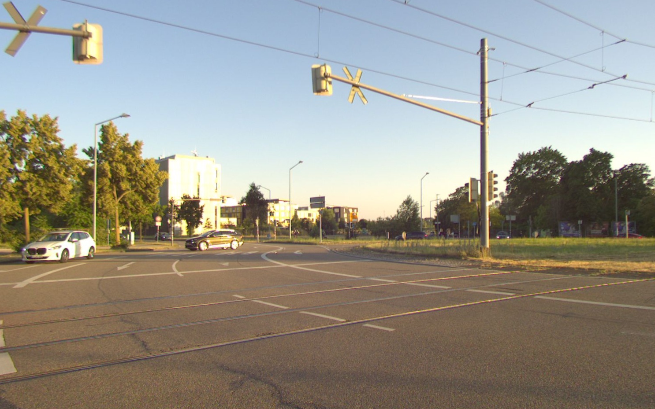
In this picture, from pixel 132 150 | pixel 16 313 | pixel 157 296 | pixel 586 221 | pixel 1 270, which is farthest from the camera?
pixel 586 221

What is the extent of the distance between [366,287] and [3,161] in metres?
25.9

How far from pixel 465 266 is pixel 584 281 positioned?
192 inches

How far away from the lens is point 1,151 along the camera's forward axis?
1102 inches

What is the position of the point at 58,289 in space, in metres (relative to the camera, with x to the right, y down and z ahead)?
(-6.92, 2.15, 11.18)

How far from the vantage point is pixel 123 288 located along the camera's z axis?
11.3 m

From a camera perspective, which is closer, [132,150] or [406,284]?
[406,284]

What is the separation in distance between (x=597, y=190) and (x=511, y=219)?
59.9 feet

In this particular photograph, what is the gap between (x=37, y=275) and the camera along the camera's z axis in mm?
15690

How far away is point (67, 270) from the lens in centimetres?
1793

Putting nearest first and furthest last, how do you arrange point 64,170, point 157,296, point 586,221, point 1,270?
1. point 157,296
2. point 1,270
3. point 64,170
4. point 586,221

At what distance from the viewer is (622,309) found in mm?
7378

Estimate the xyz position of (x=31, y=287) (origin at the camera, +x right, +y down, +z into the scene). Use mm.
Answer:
(-8083, 2207, 11876)

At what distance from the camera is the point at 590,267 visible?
45.9 feet

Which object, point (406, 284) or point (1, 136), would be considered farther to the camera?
point (1, 136)

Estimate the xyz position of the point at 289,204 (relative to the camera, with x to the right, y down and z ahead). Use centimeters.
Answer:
(-510, -5, 5853)

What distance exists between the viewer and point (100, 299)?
31.3 feet

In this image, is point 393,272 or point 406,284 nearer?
point 406,284

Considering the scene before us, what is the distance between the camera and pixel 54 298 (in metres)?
9.66

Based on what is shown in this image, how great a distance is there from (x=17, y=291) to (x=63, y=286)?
1094 mm

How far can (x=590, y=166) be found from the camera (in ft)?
253

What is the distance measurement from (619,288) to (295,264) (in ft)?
37.5

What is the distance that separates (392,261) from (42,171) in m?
22.9
